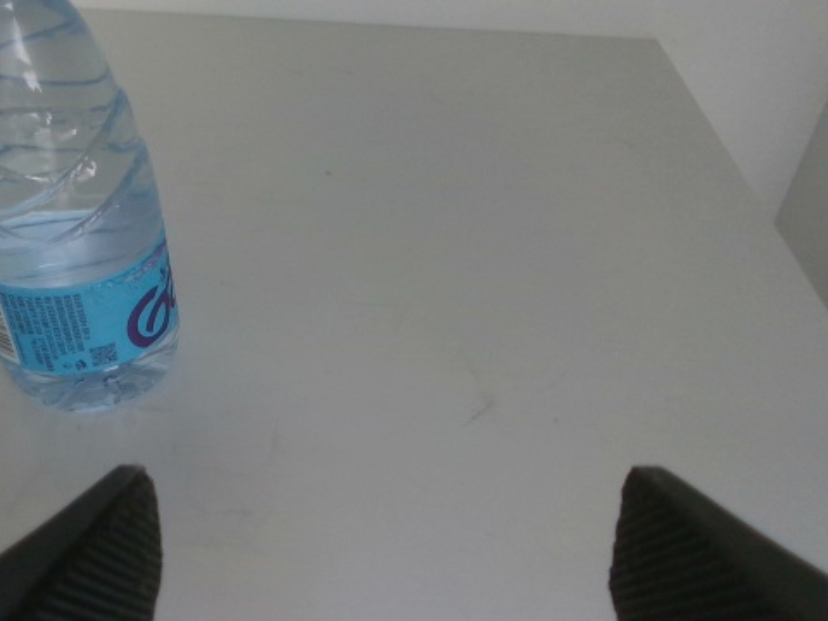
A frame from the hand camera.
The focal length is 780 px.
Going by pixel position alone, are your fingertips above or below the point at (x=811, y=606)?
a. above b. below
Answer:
a
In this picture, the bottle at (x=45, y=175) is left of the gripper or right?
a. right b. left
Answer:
b
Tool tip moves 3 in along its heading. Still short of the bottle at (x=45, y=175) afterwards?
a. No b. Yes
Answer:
b
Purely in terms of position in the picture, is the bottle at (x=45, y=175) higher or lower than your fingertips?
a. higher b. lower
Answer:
a
